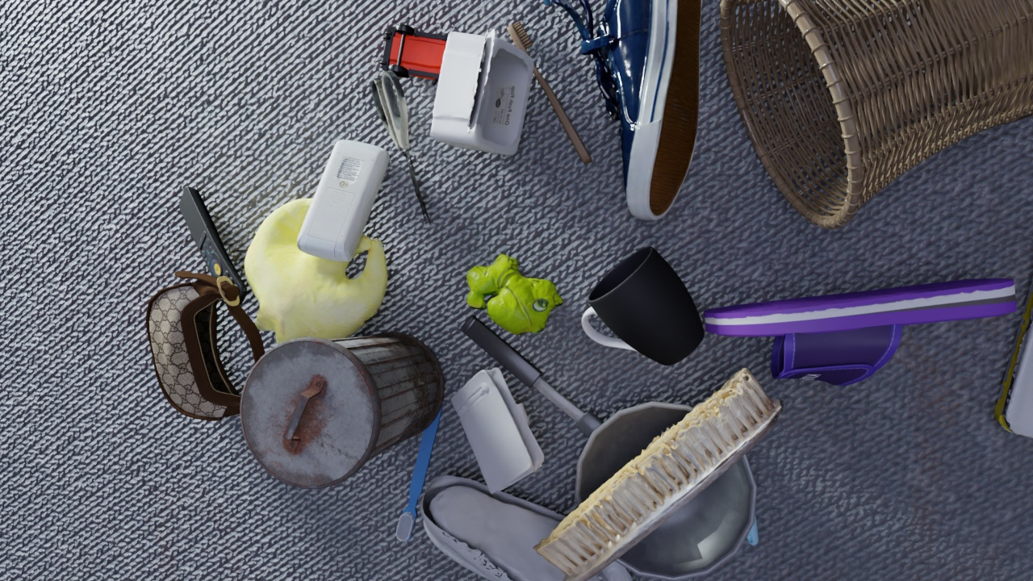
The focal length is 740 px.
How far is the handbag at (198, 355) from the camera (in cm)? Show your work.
Edges: (204, 273), (205, 420)
Real size across the line of sight: about 16.1 cm
Apparent size = sqrt((205 - 204)^2 + (420 - 273)^2) = 147 px
Depth = focal length * real size / apparent size = 740 * 16.1 / 147 = 81.0 cm
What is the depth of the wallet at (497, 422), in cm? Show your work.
Edges: (474, 374), (518, 481)
Real size across the line of sight: about 12.0 cm
Apparent size = sqrt((518 - 474)^2 + (481 - 374)^2) = 116 px
Depth = focal length * real size / apparent size = 740 * 12.0 / 116 = 76.6 cm
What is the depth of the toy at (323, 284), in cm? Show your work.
Edges: (310, 198), (310, 337)
Real size across the line of sight: about 15.1 cm
Apparent size = 337 - 198 = 139 px
Depth = focal length * real size / apparent size = 740 * 15.1 / 139 = 80.4 cm
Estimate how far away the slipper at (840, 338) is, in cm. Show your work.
Edges: (705, 331), (1015, 295)
Real size across the line of sight: about 29.0 cm
Apparent size = sqrt((1015 - 705)^2 + (331 - 295)^2) = 312 px
Depth = focal length * real size / apparent size = 740 * 29.0 / 312 = 68.8 cm
